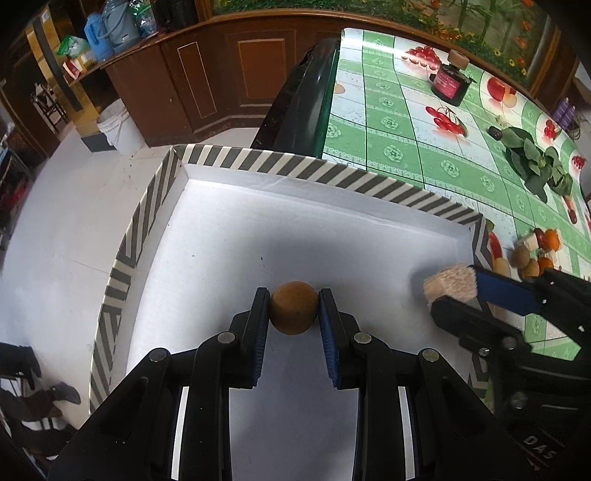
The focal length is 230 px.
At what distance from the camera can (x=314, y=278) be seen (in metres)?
0.14

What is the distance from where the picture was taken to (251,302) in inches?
5.02

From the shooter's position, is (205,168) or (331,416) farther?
(205,168)

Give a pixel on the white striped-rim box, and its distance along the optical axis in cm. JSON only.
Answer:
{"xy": [314, 172], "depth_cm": 13.3}

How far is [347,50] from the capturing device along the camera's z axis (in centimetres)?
29.6

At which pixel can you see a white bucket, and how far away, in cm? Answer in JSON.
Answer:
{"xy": [118, 131], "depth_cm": 103.5}

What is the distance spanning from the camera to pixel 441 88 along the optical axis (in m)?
0.24

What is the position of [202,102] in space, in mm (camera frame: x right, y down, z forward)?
(-511, -784, 1037)

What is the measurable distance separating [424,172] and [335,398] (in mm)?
204

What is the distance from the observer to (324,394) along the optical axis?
4.32 inches

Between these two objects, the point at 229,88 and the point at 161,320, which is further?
the point at 229,88

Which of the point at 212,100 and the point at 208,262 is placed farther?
the point at 212,100

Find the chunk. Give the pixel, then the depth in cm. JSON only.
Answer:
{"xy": [450, 287], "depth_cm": 10.1}

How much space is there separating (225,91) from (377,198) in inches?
50.73

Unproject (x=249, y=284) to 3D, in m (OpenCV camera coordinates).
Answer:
(-0.026, 0.025, 0.131)

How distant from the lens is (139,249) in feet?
0.37

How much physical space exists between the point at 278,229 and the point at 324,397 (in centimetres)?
10.8

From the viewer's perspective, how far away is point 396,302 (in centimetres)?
13.3

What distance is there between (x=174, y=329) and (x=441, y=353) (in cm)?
17.7

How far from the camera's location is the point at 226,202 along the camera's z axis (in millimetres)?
149

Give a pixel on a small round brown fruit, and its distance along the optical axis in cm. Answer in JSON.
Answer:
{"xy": [294, 313], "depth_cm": 10.6}
